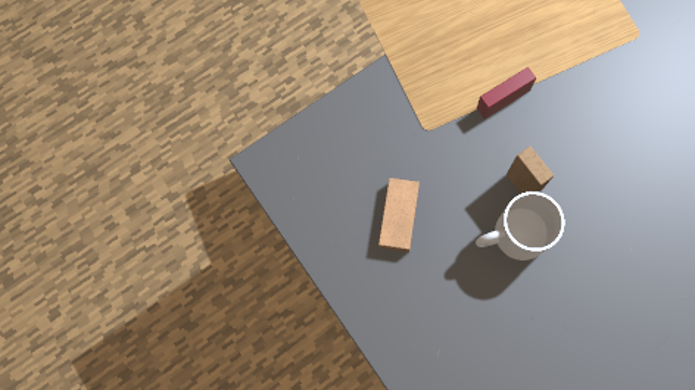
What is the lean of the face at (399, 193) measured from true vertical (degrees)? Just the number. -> 90
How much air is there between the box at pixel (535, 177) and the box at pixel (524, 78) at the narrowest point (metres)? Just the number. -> 0.082
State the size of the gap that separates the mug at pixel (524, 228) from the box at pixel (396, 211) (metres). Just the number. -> 0.085
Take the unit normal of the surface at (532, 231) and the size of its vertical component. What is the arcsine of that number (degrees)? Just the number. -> 90
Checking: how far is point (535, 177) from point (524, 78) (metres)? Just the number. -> 0.159
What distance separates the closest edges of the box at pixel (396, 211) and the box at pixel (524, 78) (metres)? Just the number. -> 0.135
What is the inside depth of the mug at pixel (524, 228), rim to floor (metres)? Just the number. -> 0.083
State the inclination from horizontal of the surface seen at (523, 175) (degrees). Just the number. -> 89
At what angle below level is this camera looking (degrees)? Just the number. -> 76
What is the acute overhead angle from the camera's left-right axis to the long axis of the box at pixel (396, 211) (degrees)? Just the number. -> 80
